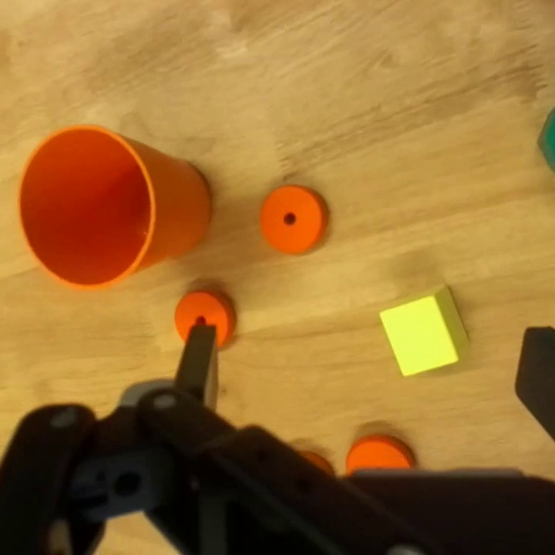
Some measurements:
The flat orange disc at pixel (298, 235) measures 3.8 centimeters across.
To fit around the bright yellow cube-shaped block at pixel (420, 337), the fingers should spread 3.9 centimeters.
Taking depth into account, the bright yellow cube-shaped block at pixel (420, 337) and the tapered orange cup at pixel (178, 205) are 13.4 centimeters apart.
